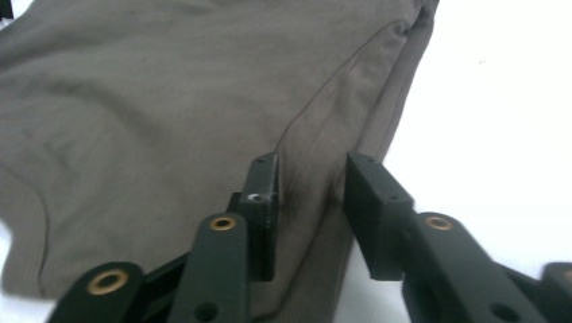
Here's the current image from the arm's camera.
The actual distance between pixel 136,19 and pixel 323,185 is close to 7.9 in.
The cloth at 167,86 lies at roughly 6.7 in from the camera.
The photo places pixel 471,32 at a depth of 6.1 in.
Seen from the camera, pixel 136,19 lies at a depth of 8.5 in.
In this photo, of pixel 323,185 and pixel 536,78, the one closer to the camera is pixel 323,185.
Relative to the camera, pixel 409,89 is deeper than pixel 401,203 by 2.5 in.
